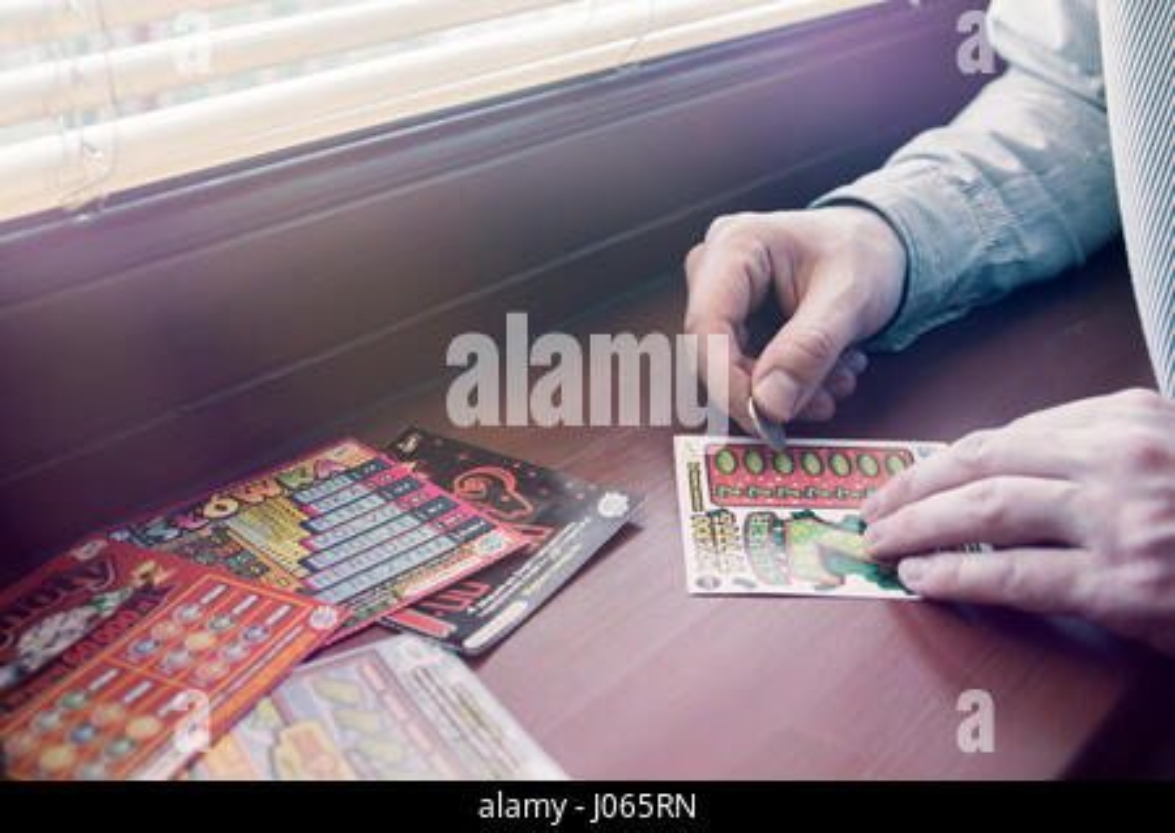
Which of the lottery scratch card at x=335, y=534 and point x=983, y=160 is at the greater distance from the camera? point x=983, y=160
Distance of point x=390, y=667 from the lens? 39.1 centimeters
How much distance separates the camera from point x=259, y=319? 47.8 centimeters
Tell me the distance from the viewpoint to point x=259, y=199. 46.6 centimeters
Report the point-to-point distance between the lottery scratch card at x=335, y=534 and point x=390, y=667. 6.6 centimeters
